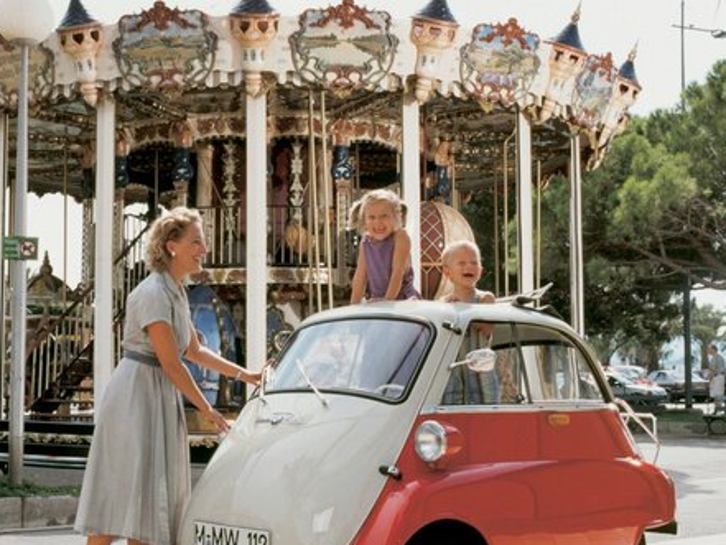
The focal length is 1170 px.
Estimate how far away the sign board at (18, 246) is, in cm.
1175.8
